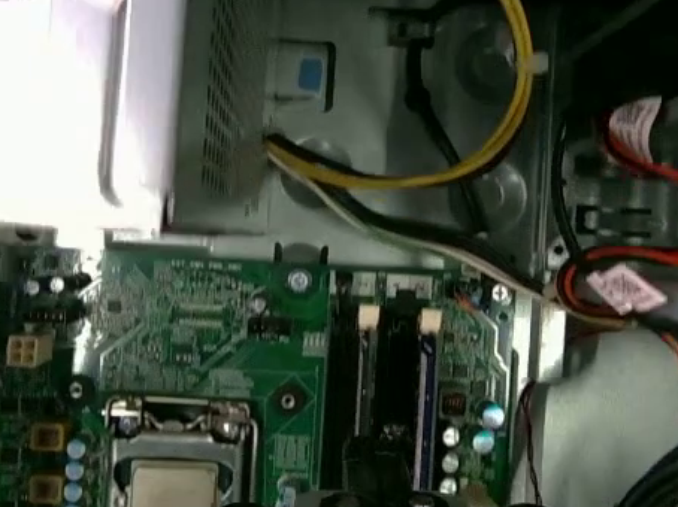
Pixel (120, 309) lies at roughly 21.0 cm from the camera.
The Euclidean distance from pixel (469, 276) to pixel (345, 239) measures 4.7 cm.
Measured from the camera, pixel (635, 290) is 13.9 cm away.
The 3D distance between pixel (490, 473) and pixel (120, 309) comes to 14.4 cm.
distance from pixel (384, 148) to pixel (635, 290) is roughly 11.1 cm
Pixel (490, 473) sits 21.4 cm from the camera.
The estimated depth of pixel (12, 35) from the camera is 6.9 cm.
